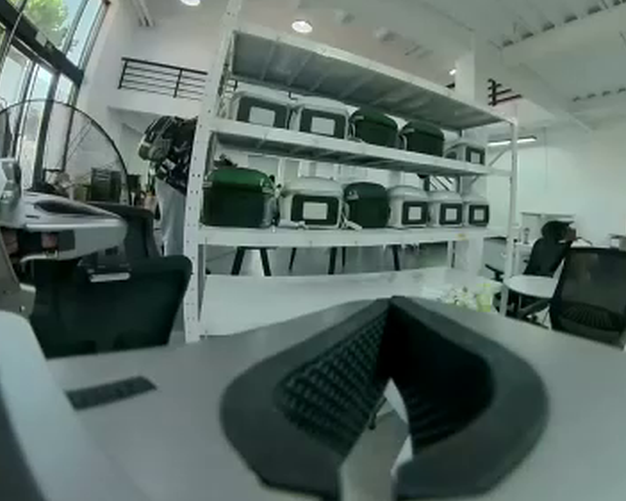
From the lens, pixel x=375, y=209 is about one hundred forty-three centimetres away.
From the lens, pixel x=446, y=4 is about one hundred thirty-seven centimetres away.
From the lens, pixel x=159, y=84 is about five hundred eighteen centimetres away.
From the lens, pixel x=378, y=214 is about one hundred forty-four centimetres away.
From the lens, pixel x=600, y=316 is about ninety-six centimetres away.
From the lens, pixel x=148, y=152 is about two hundred seven centimetres away.
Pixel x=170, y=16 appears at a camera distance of four hundred sixty-eight centimetres.
